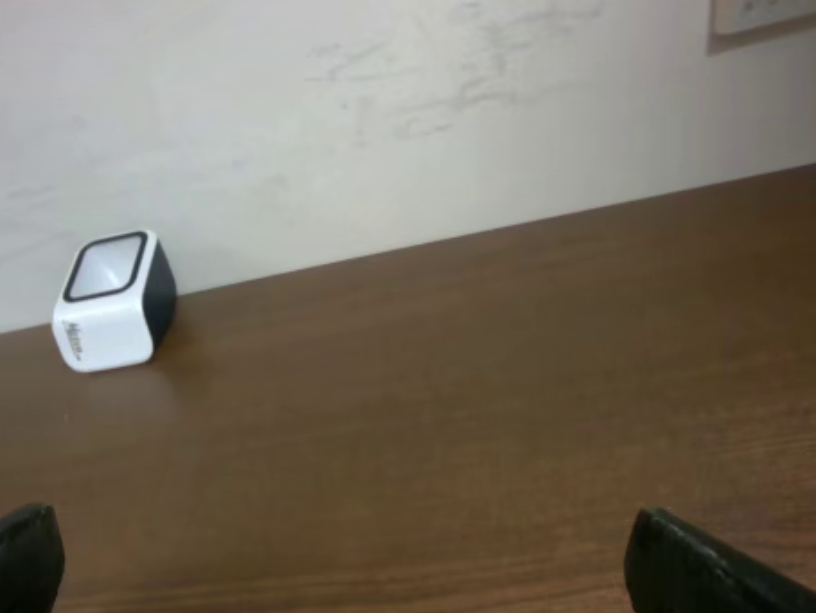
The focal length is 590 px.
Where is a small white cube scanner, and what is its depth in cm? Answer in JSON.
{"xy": [114, 315], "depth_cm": 51.1}
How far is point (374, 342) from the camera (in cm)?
47.0
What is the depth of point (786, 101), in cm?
54.3
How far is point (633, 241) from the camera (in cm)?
51.6
